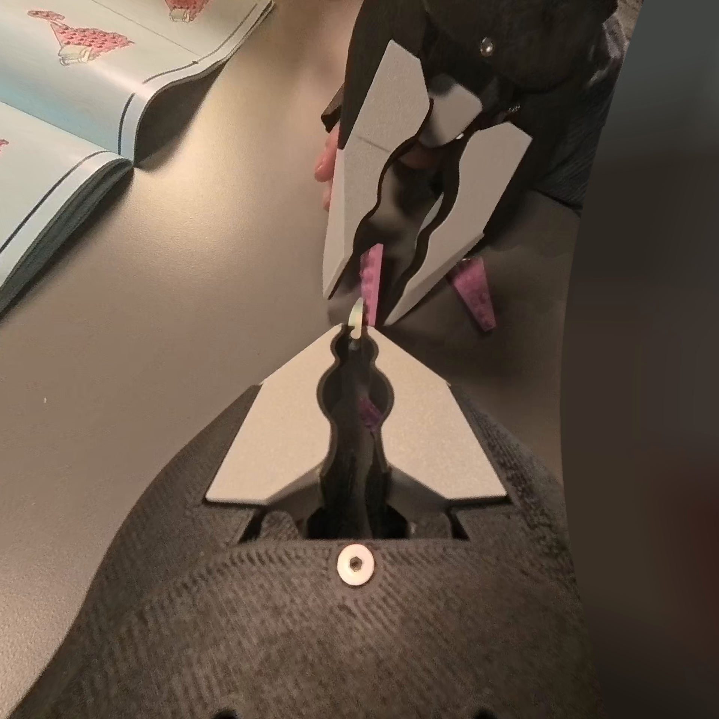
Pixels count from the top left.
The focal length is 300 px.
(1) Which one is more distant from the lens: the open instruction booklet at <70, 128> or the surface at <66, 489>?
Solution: the open instruction booklet at <70, 128>
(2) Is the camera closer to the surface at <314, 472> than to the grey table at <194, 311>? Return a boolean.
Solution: true
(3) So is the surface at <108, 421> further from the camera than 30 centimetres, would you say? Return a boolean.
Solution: false
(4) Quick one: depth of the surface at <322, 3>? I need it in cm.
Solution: about 24.4 centimetres
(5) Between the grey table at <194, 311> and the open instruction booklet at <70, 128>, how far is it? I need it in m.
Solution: about 0.113 metres
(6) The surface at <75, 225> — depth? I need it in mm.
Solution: about 136 millimetres
